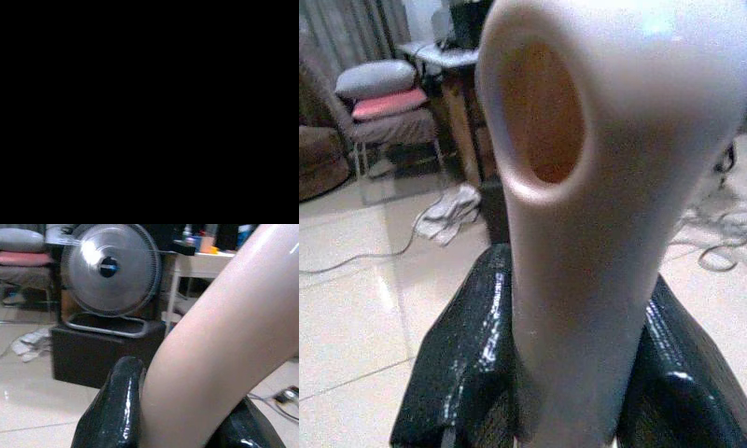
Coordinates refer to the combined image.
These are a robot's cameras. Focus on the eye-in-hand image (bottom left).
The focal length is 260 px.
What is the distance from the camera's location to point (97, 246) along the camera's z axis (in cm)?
113.4

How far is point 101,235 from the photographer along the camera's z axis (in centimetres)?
113.7

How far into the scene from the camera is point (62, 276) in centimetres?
117.8

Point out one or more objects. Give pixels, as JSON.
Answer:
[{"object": "dustpan handle", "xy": [226, 340]}]

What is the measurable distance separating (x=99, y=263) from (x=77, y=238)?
154 millimetres

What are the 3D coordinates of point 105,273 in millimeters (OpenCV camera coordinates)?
(-192, -273, 1119)

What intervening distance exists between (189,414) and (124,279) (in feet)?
3.672

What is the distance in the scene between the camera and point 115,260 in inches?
44.01

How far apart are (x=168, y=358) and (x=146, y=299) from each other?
3.676ft

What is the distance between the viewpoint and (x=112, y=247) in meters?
1.132

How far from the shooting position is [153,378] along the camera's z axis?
6.4 cm

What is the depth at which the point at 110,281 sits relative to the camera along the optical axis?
1137mm

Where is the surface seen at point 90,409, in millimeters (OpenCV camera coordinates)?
(-15, 19, 66)

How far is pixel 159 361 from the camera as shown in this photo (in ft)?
0.214

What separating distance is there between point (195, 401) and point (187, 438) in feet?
0.037
